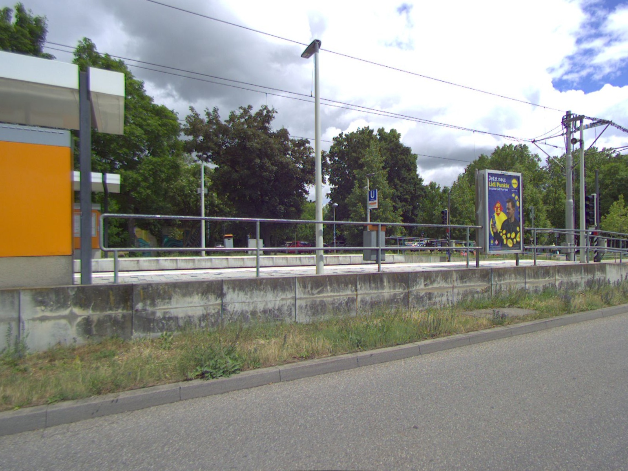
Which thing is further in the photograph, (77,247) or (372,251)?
(372,251)

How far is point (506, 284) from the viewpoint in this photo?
8.26 meters

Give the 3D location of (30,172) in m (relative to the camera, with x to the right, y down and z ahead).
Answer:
(-3.53, -0.75, 5.01)

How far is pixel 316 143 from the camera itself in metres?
6.88

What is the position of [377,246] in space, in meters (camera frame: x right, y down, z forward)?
(1.22, 0.20, 7.32)

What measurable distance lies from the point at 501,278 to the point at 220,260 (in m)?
9.87

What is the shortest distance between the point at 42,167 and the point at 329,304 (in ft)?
14.7

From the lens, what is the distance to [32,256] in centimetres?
501

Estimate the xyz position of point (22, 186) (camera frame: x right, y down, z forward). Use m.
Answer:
(-3.60, -0.58, 4.98)

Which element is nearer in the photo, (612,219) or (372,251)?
(372,251)

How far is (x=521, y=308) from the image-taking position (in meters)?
7.39

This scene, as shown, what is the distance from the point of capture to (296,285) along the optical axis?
6.43 meters

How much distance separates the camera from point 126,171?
20619 millimetres

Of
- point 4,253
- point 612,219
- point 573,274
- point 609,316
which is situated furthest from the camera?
point 612,219

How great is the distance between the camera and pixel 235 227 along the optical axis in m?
25.8

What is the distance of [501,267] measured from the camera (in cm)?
872

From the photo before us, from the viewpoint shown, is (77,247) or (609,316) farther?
(609,316)

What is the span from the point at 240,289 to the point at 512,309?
527 cm

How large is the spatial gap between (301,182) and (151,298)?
72.5ft

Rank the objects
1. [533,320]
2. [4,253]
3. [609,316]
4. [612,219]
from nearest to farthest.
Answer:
1. [4,253]
2. [533,320]
3. [609,316]
4. [612,219]

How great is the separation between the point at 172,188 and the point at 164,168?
7682 millimetres

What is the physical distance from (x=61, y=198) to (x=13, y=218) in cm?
55

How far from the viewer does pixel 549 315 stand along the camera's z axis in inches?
267
